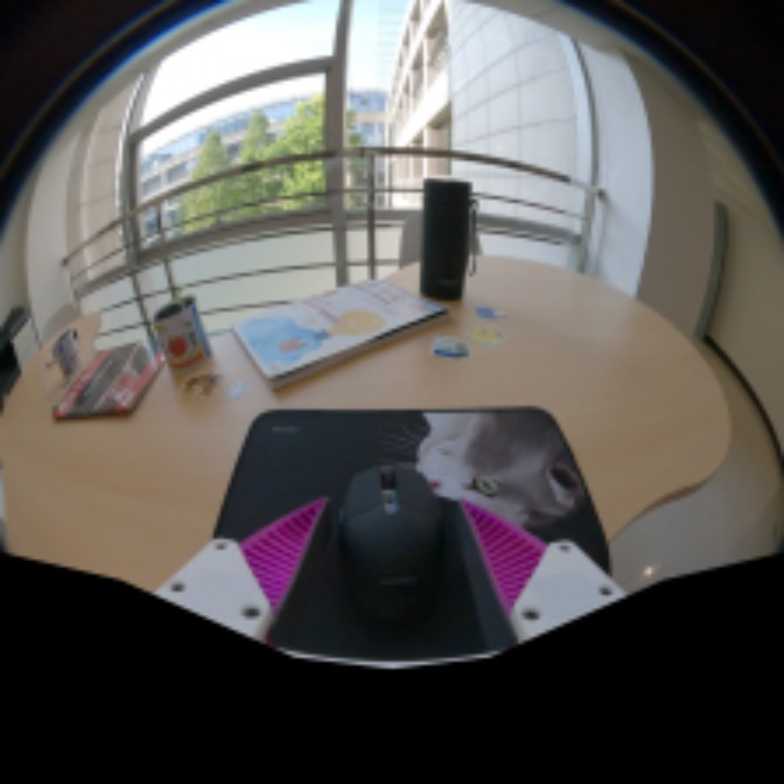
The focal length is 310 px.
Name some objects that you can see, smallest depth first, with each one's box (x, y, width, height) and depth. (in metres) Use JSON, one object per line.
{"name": "black mouse pad", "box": [214, 410, 395, 252], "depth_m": 0.236}
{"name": "small plant pot", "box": [154, 298, 60, 70], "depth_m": 0.312}
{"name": "blue sticker", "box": [224, 382, 21, 17], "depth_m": 0.315}
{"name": "white book", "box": [234, 280, 214, 108], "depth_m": 0.376}
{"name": "yellow sticker", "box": [466, 326, 38, 20], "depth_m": 0.415}
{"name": "black cylindrical speaker", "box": [420, 178, 52, 123], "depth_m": 0.449}
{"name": "gray chair", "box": [399, 210, 84, 56], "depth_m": 1.083}

